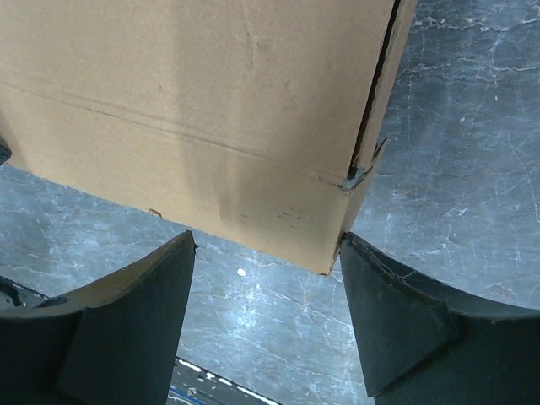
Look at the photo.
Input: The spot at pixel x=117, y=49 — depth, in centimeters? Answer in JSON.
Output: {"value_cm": 13.3}
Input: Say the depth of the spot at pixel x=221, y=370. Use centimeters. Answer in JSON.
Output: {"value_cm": 33.2}
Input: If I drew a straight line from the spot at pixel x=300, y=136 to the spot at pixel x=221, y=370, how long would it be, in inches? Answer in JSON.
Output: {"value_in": 11.5}
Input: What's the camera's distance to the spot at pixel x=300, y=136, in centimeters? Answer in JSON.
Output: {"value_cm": 12.2}
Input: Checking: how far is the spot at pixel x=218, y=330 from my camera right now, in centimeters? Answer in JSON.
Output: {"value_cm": 30.3}
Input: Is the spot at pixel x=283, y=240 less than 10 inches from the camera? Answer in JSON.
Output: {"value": true}
